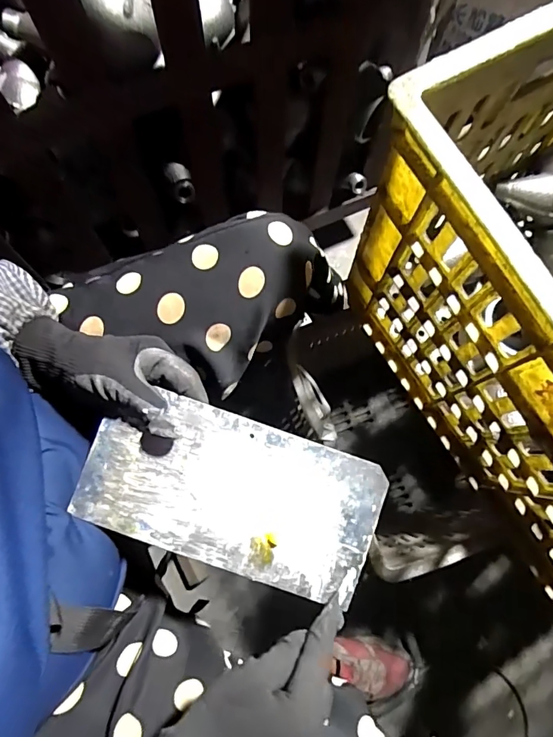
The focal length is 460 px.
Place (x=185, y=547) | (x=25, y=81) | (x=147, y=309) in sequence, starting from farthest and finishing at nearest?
(x=25, y=81), (x=147, y=309), (x=185, y=547)

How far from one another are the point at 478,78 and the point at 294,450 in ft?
0.990

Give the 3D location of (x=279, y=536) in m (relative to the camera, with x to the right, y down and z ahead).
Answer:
(0.003, 0.136, 0.369)

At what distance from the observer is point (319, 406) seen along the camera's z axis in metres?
0.543

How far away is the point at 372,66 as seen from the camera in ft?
1.904

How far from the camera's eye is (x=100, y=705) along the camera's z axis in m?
0.357

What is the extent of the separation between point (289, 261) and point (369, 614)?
0.625m

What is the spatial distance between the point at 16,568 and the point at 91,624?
0.383ft

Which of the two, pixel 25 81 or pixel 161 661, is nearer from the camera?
pixel 161 661

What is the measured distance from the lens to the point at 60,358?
35.9 centimetres

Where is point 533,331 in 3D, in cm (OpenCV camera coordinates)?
(16.8, -2.4, 29.9)

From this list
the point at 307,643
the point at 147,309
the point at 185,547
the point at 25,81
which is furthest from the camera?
the point at 25,81

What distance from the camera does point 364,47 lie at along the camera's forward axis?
0.537 meters

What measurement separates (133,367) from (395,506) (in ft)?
1.918

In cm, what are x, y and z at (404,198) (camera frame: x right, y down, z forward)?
(10.5, -13.9, 37.1)

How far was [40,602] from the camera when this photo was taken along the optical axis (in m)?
0.268

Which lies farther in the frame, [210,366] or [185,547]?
[210,366]

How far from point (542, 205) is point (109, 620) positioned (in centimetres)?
59.7

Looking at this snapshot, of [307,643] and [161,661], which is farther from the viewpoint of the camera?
[161,661]

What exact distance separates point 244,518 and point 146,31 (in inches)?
16.45

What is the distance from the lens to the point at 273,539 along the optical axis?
0.369m

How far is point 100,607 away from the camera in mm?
345

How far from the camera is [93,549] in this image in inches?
14.11
